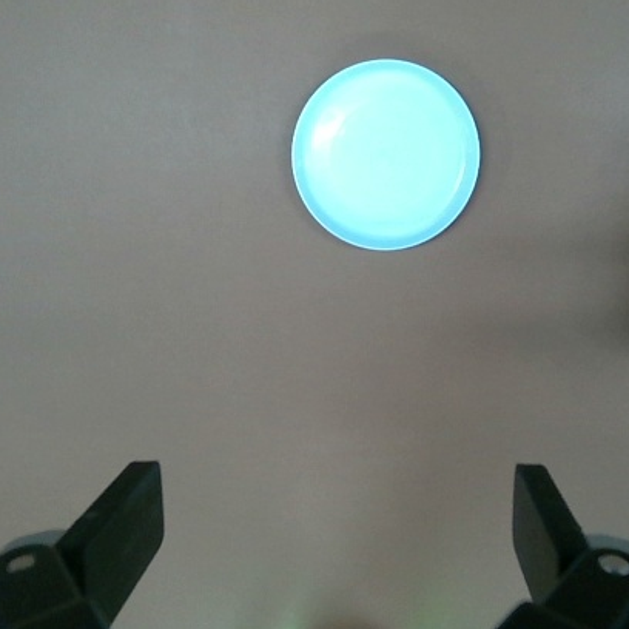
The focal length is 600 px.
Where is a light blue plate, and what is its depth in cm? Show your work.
Location: (386, 150)
Edge pixels: (386, 59), (386, 248)
Span in the image = 248 − 59 = 189 px
True span ≈ 18.4 cm
Depth = focal length × true span ÷ span in the image = 600 × 18.4 ÷ 189 = 58.4 cm
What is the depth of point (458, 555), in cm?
67.9
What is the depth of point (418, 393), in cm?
64.7
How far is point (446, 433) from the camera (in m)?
0.654
